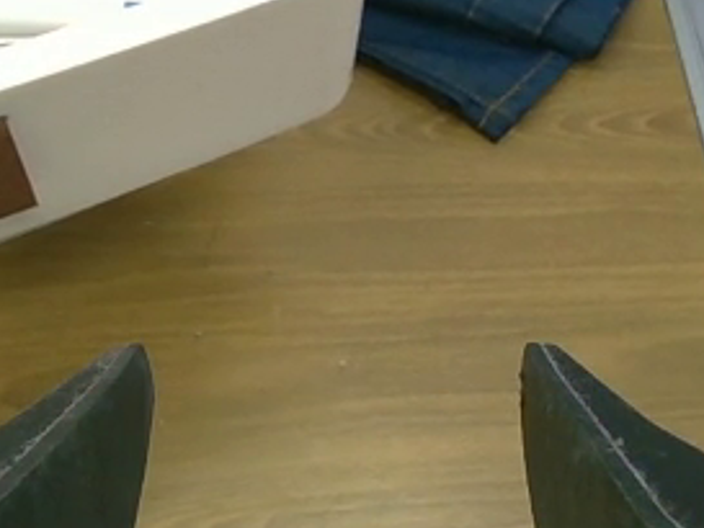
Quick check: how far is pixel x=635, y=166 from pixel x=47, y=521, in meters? Approx. 0.493 meters.
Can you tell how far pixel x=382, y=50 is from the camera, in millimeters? Approx. 563 millimeters.
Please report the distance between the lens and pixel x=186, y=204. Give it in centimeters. Approx. 52.1 centimeters.
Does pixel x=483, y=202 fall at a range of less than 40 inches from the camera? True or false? True.
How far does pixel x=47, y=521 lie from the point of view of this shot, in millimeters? Approx. 103 millimeters.
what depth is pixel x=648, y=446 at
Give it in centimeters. Approx. 10.2 centimeters.
